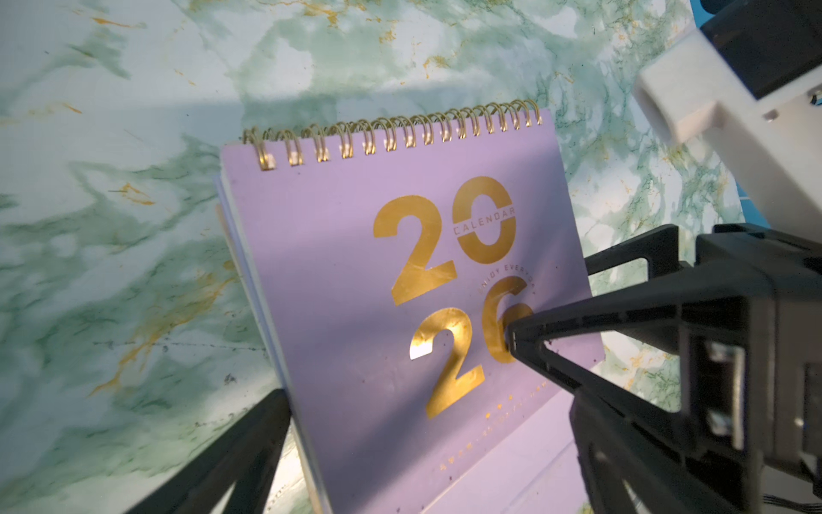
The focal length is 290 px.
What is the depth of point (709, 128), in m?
0.11
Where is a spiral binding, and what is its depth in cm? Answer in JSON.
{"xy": [466, 115], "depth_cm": 13.0}
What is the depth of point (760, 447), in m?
0.08
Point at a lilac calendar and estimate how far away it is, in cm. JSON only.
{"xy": [403, 245], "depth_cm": 10.9}
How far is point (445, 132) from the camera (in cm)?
12.1
